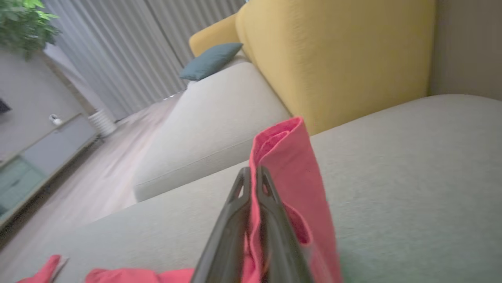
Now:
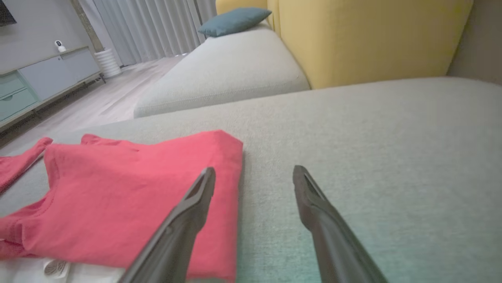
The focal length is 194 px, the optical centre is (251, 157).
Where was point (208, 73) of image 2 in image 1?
[195, 134]
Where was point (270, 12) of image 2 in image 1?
[241, 44]
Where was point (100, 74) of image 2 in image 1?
[97, 135]
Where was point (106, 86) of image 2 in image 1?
[104, 146]
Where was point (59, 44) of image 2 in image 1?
[53, 117]
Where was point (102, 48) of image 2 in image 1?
[95, 109]
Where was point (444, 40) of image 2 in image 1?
[417, 57]
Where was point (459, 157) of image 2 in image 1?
[463, 238]
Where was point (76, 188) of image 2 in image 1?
out of view
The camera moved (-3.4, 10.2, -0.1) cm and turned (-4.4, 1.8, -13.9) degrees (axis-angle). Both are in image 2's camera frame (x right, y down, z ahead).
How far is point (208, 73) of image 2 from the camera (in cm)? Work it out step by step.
Match in image 1: (195, 134)
Lens distortion: small
Corrected for the turn = (195, 134) rotated by (4.4, -1.8, 13.9) degrees = (197, 105)
Parallax in y = 105 - 73 = 32 px
Pixels from centre = 105 - 157 = -52 px
Depth = (focal length × move down - pixels from centre × move ahead) / parallax = (194 × 10.2 - (-52) × (-0.1)) / 32 = (1978.8 - 5.2) / 32 = 1973.6 / 32 = 61.7 cm
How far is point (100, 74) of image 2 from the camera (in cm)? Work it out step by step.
Match in image 1: (97, 135)
Lens distortion: small
Corrected for the turn = (97, 135) rotated by (4.4, -1.8, 13.9) degrees = (96, 80)
Parallax in y = 80 - 74 = 6 px, too small to triangulate
Estimated depth ≈ 260.2 cm
